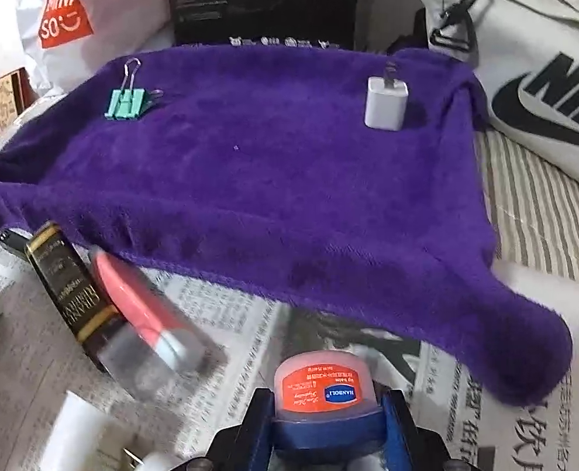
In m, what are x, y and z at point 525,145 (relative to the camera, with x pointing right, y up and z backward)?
(0.176, 0.079, -0.229)

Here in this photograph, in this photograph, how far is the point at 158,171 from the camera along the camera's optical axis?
21.5 cm

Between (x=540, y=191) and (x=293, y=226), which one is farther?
(x=540, y=191)

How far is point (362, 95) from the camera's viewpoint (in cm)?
26.4

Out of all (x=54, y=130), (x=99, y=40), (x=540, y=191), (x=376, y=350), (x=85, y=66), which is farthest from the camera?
(x=85, y=66)

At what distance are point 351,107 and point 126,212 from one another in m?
0.180

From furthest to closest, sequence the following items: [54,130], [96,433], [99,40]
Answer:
[99,40]
[54,130]
[96,433]

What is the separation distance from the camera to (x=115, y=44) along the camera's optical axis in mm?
342

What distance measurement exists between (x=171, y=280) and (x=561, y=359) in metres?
0.167

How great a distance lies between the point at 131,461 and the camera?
9.9cm

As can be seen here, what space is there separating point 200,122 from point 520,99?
0.228 meters

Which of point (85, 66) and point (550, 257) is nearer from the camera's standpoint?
point (550, 257)

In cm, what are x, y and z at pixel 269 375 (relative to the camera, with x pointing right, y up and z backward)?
(-0.8, -5.2, -12.8)

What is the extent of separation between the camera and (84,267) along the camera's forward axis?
14.6 cm

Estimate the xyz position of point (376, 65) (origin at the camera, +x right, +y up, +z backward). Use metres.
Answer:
(0.063, 0.136, -0.255)

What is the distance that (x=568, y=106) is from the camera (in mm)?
174

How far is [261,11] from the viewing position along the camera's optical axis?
0.326 meters

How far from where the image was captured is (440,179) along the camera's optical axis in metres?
0.175

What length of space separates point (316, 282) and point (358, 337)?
0.028m

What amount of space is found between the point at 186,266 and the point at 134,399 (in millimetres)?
61

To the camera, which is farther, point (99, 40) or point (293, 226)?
point (99, 40)

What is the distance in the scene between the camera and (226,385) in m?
0.126

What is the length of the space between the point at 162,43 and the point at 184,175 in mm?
284
